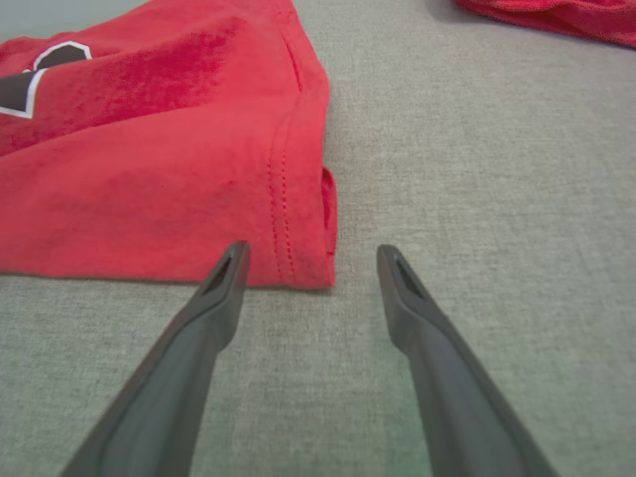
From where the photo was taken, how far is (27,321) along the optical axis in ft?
0.385

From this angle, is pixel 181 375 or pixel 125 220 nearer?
pixel 181 375

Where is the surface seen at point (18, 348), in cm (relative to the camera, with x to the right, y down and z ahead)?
(-10.7, 4.0, 11.2)

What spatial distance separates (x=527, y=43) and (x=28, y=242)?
0.297 meters

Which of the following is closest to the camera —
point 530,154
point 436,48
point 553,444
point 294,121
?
point 553,444

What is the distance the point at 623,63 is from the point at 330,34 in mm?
187

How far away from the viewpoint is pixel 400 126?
0.160 m

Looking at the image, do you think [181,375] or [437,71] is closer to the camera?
[181,375]

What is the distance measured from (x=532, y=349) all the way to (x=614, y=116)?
0.458 feet

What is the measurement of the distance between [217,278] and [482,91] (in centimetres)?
17.0

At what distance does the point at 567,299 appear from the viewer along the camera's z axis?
109 millimetres

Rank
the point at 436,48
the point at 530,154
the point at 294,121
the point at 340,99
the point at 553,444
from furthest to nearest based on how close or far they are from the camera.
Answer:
the point at 436,48 → the point at 340,99 → the point at 530,154 → the point at 294,121 → the point at 553,444

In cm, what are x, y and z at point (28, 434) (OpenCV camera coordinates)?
(-9.1, 6.2, 9.8)

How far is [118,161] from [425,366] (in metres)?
0.128

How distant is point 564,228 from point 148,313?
15.9 cm

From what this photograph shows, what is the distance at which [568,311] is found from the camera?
0.350ft

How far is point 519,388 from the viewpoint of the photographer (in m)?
0.096

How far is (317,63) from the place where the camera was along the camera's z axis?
0.611ft

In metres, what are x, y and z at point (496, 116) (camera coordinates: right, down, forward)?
(0.090, -0.061, 0.162)

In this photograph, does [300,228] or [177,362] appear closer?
[177,362]

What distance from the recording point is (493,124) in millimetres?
159

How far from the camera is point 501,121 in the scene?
0.524 ft

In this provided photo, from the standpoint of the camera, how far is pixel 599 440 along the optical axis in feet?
0.284
